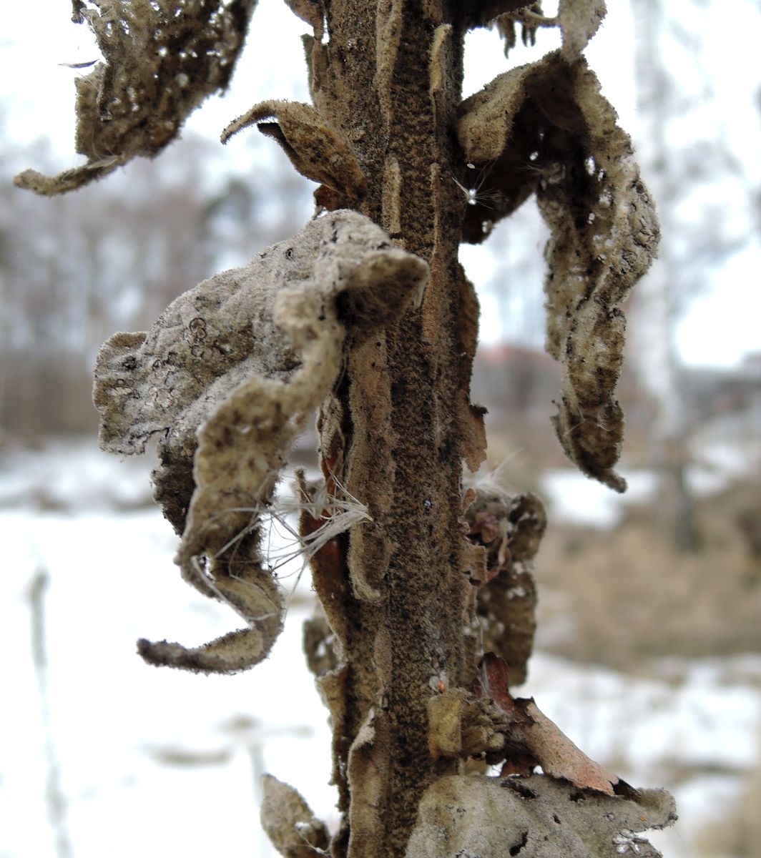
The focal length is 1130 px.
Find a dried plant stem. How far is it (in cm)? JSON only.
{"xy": [399, 420], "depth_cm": 14.2}
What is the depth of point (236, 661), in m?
0.12
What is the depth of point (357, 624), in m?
0.14
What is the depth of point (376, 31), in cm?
14.4
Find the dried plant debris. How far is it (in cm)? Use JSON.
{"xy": [244, 403], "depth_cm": 11.7}
